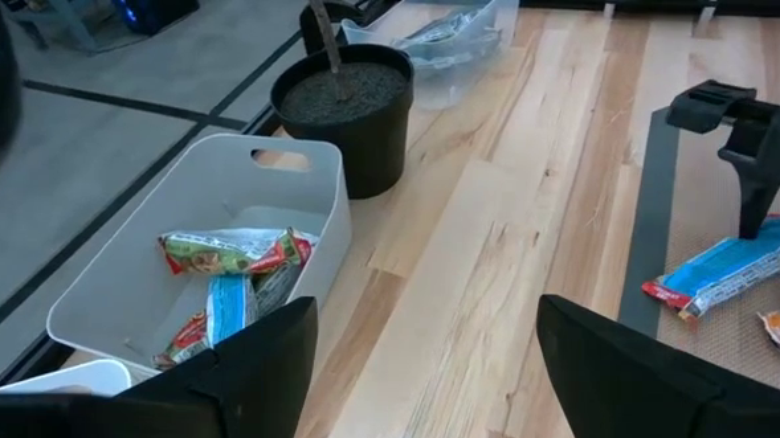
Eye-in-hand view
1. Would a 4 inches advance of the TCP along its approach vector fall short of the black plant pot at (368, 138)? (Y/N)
Y
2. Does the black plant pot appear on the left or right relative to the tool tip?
left
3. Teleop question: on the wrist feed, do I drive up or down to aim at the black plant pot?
up
